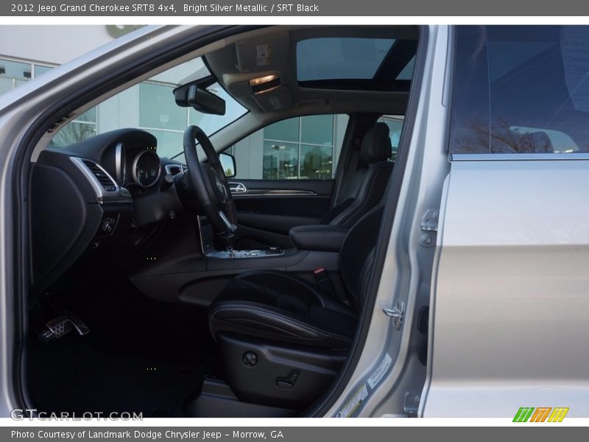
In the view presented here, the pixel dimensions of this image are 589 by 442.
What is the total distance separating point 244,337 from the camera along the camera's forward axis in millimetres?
1491

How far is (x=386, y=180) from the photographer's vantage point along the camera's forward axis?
268cm

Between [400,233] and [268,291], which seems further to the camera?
[268,291]

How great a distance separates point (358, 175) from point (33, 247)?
2.45 metres

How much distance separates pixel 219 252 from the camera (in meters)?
2.59

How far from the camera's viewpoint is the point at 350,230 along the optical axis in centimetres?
199

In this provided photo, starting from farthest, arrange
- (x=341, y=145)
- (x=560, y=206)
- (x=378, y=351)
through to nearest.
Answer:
(x=341, y=145)
(x=378, y=351)
(x=560, y=206)

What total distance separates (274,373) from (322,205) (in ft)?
7.91

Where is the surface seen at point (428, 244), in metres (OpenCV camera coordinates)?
(0.32, 0.06, 1.02)

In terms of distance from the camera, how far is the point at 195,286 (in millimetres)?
2412

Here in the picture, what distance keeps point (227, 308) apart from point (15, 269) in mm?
673

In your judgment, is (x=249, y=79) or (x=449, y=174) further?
(x=249, y=79)

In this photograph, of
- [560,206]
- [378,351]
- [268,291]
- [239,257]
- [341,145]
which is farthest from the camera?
[341,145]

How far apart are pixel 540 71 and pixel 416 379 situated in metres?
0.82

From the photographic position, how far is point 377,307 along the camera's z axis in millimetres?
1104

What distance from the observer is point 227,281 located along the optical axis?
7.94ft

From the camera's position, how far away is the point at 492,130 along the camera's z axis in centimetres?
104

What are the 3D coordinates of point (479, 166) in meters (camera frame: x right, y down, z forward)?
(0.43, -0.13, 0.99)

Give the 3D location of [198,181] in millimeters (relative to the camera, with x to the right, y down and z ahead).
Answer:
(-404, -166, 1799)

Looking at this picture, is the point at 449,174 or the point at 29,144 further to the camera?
the point at 29,144

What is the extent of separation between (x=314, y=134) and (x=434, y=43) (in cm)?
308

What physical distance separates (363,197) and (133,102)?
186 inches

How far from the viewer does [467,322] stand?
946 millimetres
